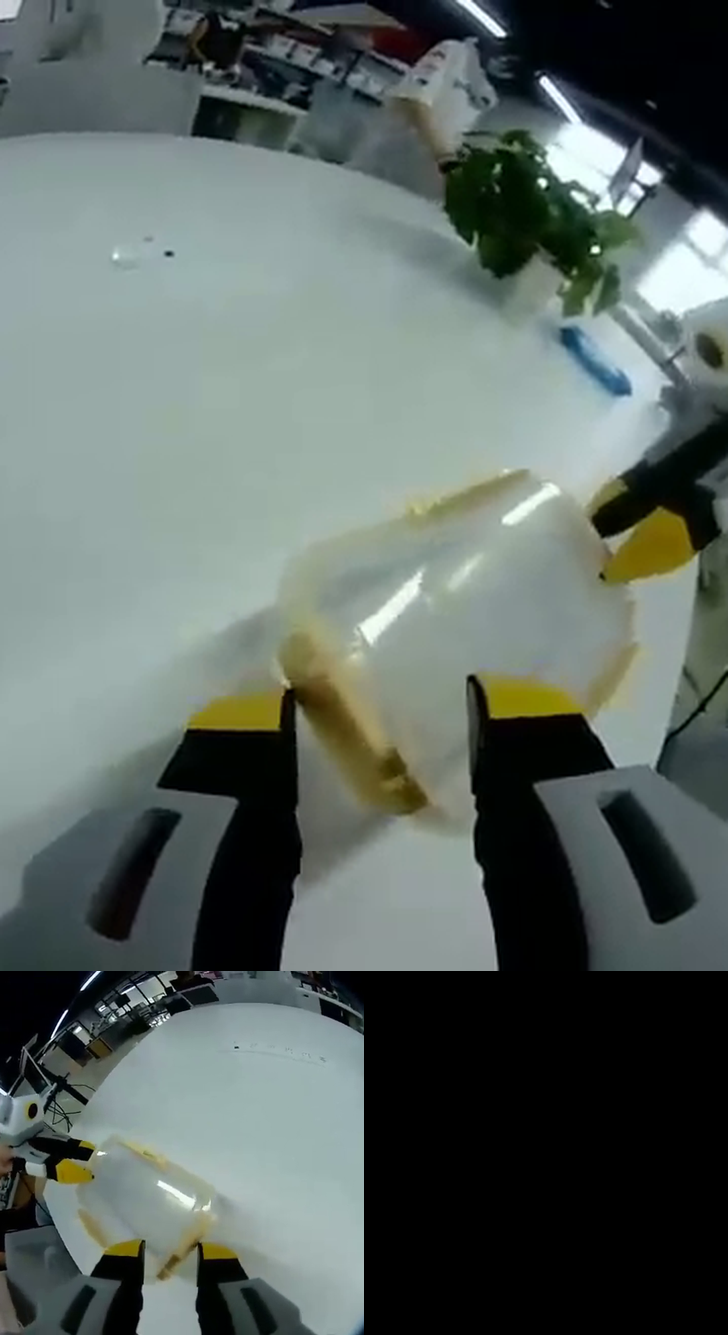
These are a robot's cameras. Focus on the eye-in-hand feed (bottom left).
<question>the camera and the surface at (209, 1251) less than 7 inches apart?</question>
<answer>Yes</answer>
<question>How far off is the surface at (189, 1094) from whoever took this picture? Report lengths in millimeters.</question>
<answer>288 millimeters</answer>
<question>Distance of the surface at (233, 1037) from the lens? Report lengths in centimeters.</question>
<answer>33.9 centimeters</answer>
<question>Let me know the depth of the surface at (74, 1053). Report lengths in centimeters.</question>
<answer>398.1 centimeters</answer>
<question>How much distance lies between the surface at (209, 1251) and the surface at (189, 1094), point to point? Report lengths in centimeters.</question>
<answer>26.3 centimeters</answer>
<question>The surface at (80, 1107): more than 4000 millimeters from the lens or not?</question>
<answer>No</answer>
